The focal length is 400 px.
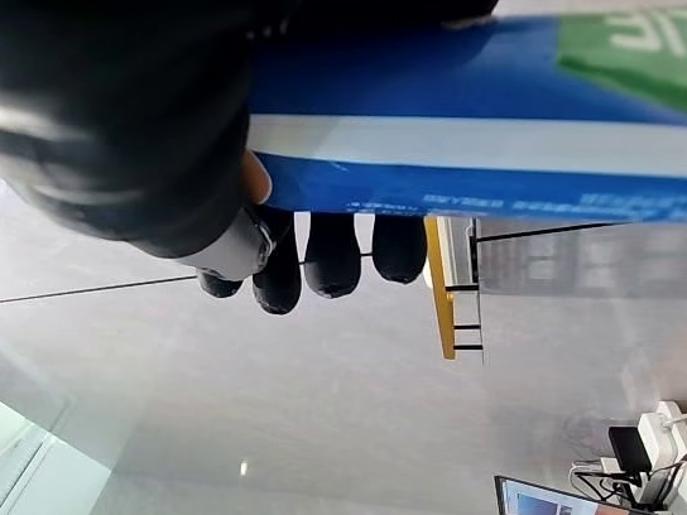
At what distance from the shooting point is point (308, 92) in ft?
0.275

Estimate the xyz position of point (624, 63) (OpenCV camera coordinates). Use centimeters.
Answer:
(4.9, -3.4, 7.6)

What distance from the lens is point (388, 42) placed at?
0.264 ft

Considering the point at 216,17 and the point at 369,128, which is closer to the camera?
the point at 216,17

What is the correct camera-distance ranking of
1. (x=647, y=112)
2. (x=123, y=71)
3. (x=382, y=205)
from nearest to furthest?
1. (x=123, y=71)
2. (x=647, y=112)
3. (x=382, y=205)

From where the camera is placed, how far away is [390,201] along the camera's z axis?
0.319 feet

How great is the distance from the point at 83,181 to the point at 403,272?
90mm

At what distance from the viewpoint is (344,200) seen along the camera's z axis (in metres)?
0.103

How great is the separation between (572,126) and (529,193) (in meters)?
0.015

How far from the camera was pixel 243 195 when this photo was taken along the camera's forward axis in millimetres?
96

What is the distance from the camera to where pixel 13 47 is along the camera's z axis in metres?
0.045

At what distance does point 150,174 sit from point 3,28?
0.087 ft

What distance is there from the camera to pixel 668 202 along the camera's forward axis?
8.2 centimetres

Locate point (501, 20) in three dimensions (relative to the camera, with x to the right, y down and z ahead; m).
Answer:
(0.030, -0.046, 0.083)

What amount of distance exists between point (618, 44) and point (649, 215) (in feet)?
0.113

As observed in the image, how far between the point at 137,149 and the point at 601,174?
83mm

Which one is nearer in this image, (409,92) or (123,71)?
(123,71)

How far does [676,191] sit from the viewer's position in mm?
80

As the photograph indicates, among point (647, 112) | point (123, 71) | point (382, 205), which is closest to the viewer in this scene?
point (123, 71)

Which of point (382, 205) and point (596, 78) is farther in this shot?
point (382, 205)

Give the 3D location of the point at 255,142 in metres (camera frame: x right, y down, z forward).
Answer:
(-0.020, -0.026, 0.089)

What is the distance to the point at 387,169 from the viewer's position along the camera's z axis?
8.9 cm

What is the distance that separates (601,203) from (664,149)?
0.047 ft
